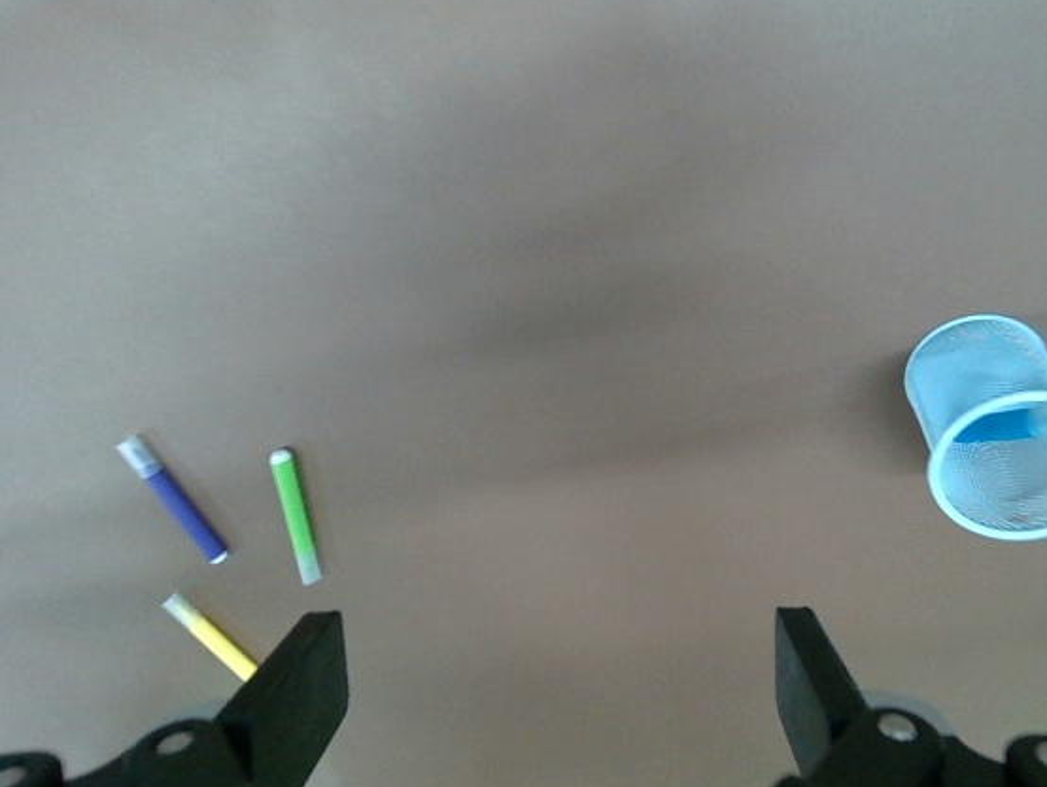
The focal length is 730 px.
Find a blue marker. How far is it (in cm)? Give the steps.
Position in the image: (137, 454)
Edges: (125, 439), (222, 560)
Apparent size = sqrt((222 - 125)**2 + (560 - 439)**2) = 155 px
Physical size ~ 13.2 cm
Depth = focal length * physical size / apparent size = 730 * 13.2 / 155 = 62.2 cm
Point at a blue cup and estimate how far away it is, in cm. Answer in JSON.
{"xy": [1030, 460], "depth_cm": 41.7}
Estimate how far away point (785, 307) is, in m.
0.45
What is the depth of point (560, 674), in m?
0.64
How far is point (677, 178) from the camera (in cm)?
42.9
